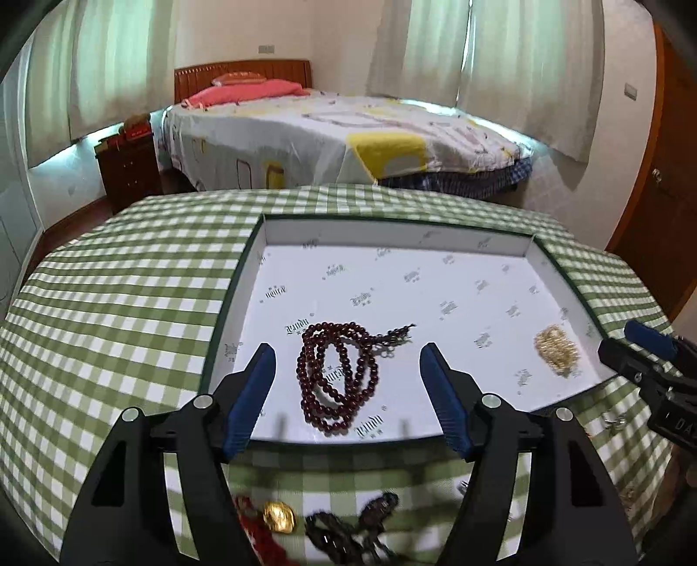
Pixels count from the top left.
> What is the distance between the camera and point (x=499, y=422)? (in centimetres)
Close to 6.2 centimetres.
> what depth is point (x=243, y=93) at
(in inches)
Somewhere near 57.0 inches.
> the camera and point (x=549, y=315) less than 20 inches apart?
Yes
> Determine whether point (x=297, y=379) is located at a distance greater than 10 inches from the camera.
No
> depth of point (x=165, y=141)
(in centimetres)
The camera is 145.3 centimetres from point (x=165, y=141).
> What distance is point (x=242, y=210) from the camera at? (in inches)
Point (x=242, y=210) sits about 13.0 inches away.
